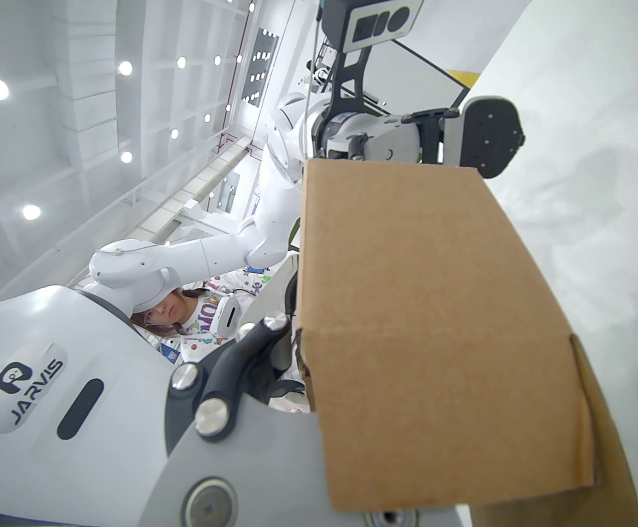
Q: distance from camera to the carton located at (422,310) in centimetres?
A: Approximately 6.5cm.
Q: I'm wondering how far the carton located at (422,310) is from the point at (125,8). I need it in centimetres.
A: Approximately 566.6cm.
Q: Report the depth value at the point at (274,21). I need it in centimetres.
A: Approximately 540.1cm.
